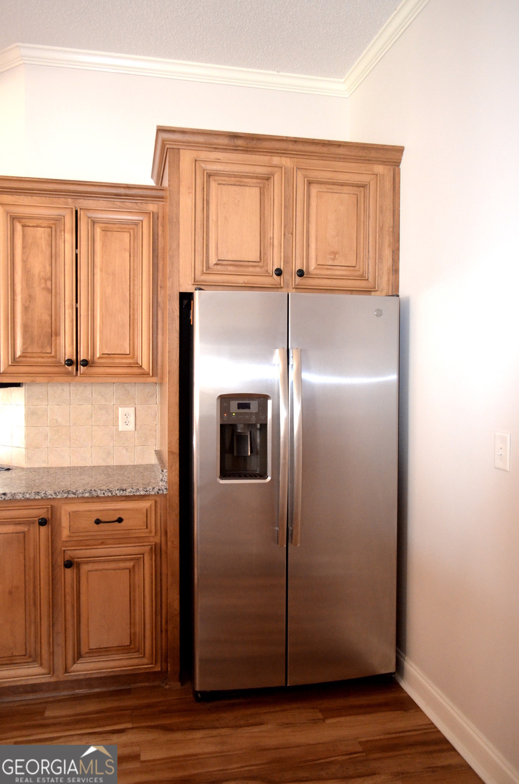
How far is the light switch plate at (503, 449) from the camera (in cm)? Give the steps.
Edge pixels: (502, 433), (501, 469)
Actual size ≈ 12.2 cm
Size in pixels = √((502 − 501)² + (469 − 433)²) = 36 px
Focal length ≈ 590 px
Depth = focal length × actual size ÷ size in pixels = 590 × 12.2 ÷ 36 = 199.9 cm
